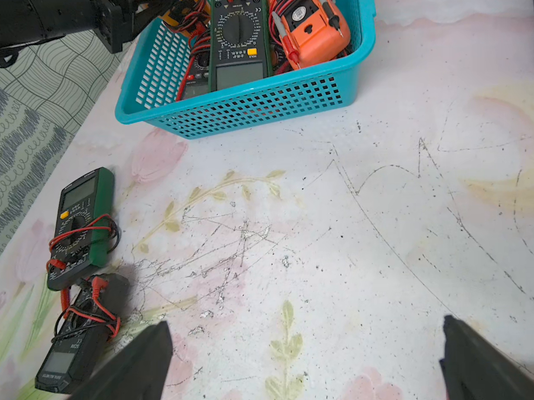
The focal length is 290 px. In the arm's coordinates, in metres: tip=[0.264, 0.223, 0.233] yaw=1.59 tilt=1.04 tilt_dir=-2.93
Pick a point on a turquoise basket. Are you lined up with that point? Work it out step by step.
Turquoise basket: at (314, 89)
Going straight down, the gripper lands at: (373, 356)
Gap right in the image ≈ -0.033 m
Gap up in the image ≈ 0.265 m
Image right, in the arm's axes = (cos(yaw), sin(yaw)) = (cos(1.59), sin(1.59)) = (-0.019, 1.000)
Image up, in the arm's axes = (-sin(yaw), cos(yaw)) = (-1.000, -0.019)
Move = gap right · image right + gap up · image up = -0.033 · (-0.019, 1.000) + 0.265 · (-1.000, -0.019) = (-0.264, -0.038) m
New position = tip + move = (0.264, 0.223) + (-0.264, -0.038) = (0.000, 0.185) m
Distance to move = √((-0.264)² + (-0.038)²) = 0.267 m
Lined up (within 0.02 m)? 0.267 ≥ 0.02, so no
